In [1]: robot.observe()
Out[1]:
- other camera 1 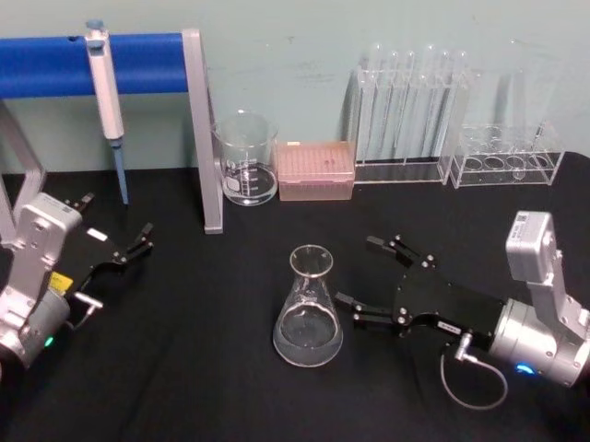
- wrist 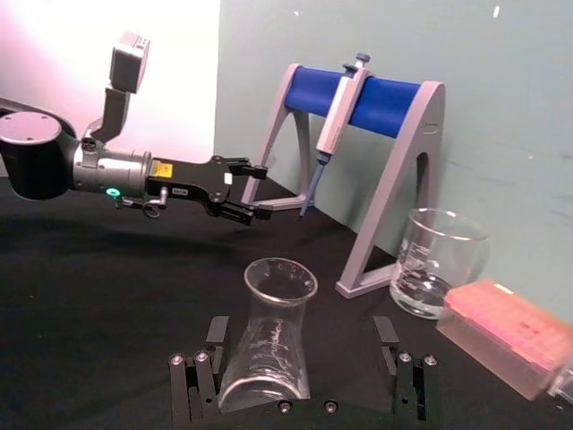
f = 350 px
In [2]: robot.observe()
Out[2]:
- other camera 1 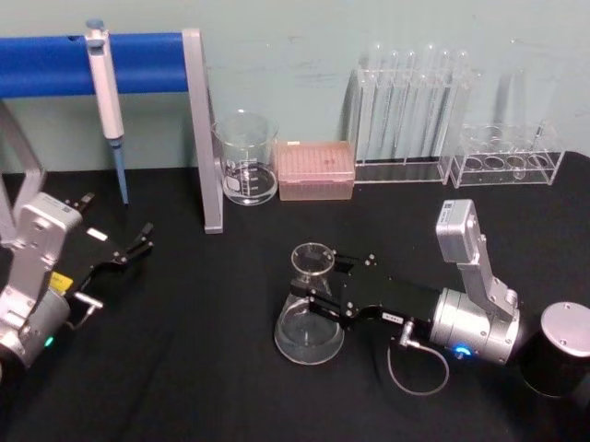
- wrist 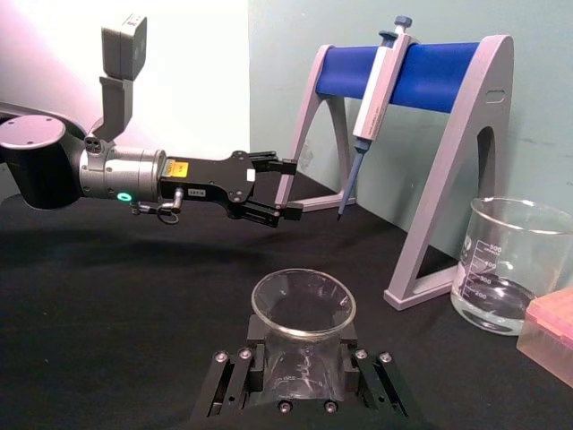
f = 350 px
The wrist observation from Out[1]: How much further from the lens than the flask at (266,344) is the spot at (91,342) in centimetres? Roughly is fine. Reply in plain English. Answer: Around 11 cm deeper.
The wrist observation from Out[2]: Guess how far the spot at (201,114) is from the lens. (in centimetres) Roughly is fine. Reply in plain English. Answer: The depth is 104 cm.
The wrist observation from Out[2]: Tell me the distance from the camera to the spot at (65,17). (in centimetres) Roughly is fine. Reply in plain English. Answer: Close to 82 cm.
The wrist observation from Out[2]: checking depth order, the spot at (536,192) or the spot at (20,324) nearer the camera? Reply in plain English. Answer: The spot at (20,324), it seems.
